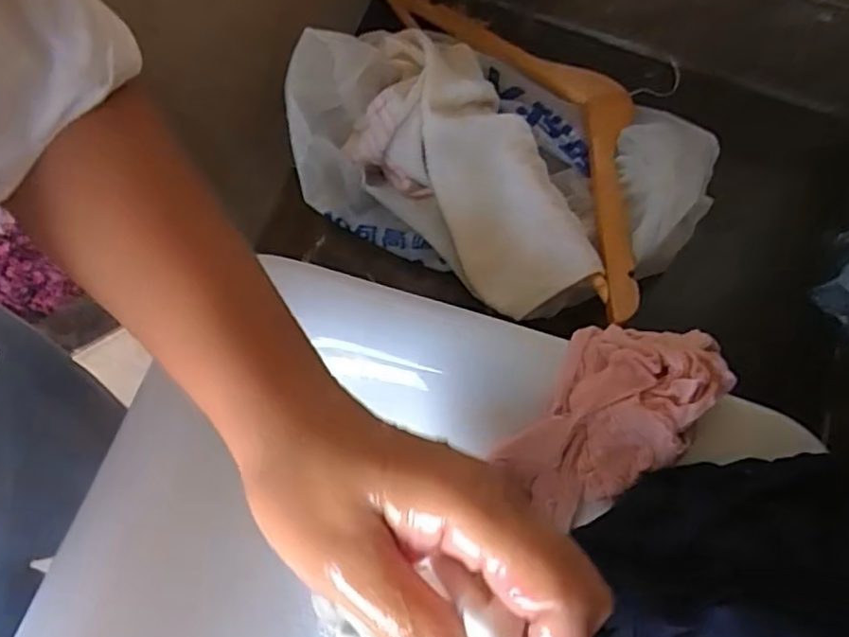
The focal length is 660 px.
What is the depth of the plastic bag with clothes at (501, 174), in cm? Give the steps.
Edges: (286, 73), (707, 212)
Actual span ~ 37.0 cm
Span in pixels = sqrt((707 - 286)**2 + (212 - 73)**2) = 443 px
Distance = focal length * actual span / span in pixels = 660 * 37.0 / 443 = 55.1 cm
